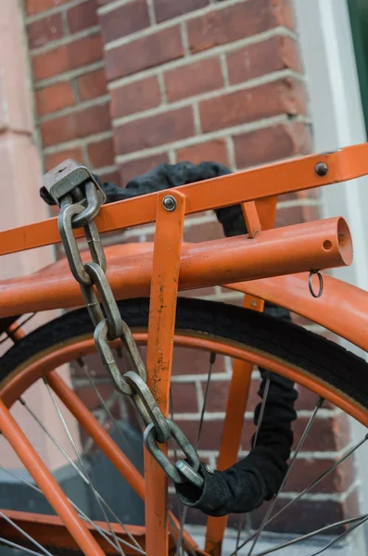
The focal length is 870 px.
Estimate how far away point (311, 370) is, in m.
0.774
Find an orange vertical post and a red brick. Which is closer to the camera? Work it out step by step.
Orange vertical post: pixel (239, 377), depth: about 92.7 cm
Red brick: pixel (252, 105), depth: about 115.5 cm
Depths: 92.7 < 115.5
Answer: orange vertical post
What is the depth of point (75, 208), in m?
0.757
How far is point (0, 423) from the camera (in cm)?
90.8
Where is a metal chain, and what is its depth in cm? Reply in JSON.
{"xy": [118, 331], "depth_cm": 74.4}
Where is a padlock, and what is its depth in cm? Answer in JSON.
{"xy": [69, 180], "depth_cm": 76.4}
